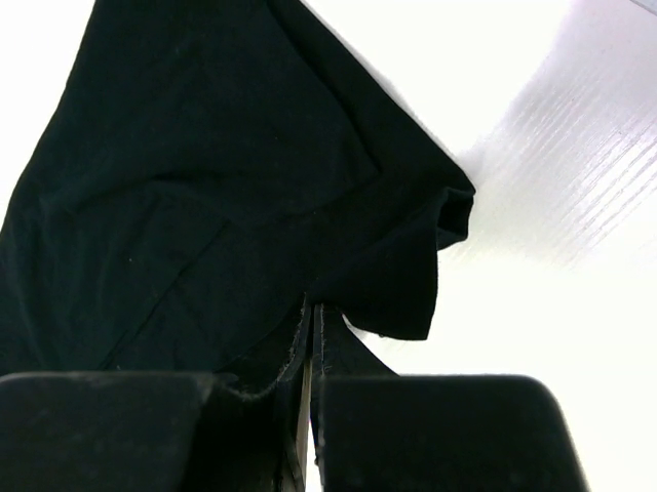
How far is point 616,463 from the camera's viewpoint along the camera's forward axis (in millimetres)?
203

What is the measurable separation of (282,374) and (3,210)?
37.7cm

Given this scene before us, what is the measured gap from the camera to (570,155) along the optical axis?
17.1 cm

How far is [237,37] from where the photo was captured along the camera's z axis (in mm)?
210

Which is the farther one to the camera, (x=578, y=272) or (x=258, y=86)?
(x=258, y=86)

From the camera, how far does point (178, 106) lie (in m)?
0.236

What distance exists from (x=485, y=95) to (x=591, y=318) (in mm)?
113

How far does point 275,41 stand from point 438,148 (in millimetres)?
98

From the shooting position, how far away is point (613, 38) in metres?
0.154

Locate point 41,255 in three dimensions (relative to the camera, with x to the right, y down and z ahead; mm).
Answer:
(-240, 6, 333)

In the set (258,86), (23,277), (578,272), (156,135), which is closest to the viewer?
(578,272)

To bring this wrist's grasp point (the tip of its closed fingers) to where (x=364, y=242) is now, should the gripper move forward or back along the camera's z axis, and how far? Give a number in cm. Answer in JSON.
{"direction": "forward", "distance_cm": 6.7}

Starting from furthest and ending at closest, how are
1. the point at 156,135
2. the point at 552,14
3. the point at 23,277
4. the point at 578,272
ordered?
the point at 23,277 → the point at 156,135 → the point at 578,272 → the point at 552,14

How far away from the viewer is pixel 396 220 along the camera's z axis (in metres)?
0.205

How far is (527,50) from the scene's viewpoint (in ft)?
0.543

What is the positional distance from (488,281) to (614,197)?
2.53 inches

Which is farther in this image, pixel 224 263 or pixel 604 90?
pixel 224 263

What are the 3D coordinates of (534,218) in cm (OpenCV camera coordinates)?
(9.3, -1.4, 18.4)

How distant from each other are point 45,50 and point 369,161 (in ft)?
0.774

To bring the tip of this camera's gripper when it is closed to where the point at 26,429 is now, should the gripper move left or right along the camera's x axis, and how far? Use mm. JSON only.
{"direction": "left", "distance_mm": 19}

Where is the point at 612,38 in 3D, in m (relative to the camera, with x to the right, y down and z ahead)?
(0.108, -0.081, 0.154)

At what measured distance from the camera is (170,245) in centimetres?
27.4

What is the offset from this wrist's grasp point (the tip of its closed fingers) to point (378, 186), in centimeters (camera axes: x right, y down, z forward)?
(2.9, -5.1, 5.5)

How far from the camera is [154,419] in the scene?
0.104 feet

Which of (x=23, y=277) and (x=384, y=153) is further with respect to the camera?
(x=23, y=277)

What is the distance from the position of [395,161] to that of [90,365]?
0.321 meters

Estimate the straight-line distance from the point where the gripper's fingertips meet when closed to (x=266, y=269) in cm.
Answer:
10.5
